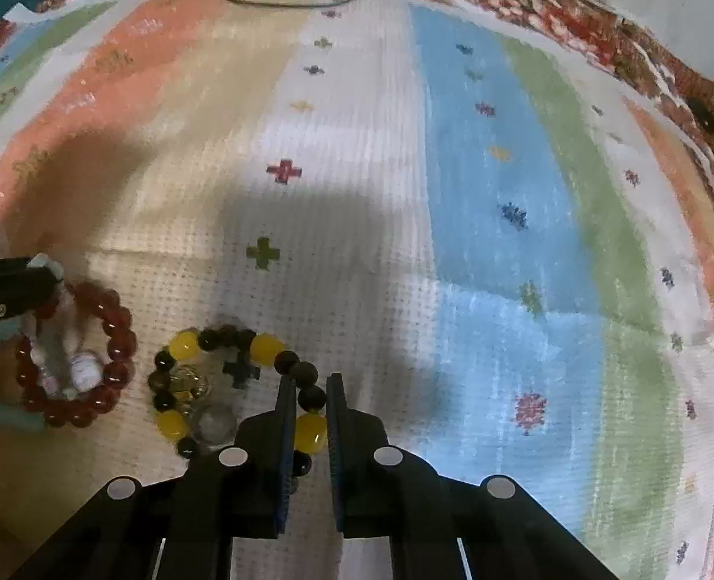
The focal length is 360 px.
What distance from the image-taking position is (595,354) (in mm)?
179

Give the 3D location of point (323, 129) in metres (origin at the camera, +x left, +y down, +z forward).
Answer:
(0.019, -0.101, 0.212)

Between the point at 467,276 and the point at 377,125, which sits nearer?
the point at 467,276

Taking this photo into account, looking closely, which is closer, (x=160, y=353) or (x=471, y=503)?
(x=471, y=503)

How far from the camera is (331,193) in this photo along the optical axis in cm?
19.0

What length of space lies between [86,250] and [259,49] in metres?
0.213

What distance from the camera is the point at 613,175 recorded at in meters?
0.267

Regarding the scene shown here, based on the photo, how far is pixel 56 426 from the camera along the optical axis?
108 millimetres

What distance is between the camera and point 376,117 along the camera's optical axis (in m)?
0.225

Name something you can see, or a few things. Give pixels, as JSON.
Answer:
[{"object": "yellow-and-black bracelet", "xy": [223, 370]}, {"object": "red bracelet", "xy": [82, 352]}]

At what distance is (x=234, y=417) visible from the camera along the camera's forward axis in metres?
0.137

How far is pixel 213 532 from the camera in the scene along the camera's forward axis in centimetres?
5.1

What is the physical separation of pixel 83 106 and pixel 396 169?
0.244 meters

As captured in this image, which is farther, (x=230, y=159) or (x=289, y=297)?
(x=230, y=159)

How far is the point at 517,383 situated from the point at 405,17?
14.94 inches

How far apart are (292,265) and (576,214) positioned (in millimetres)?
203

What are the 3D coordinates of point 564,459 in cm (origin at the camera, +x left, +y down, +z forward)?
(-11.1, 8.5, 15.1)

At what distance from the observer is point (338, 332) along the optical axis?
0.515ft
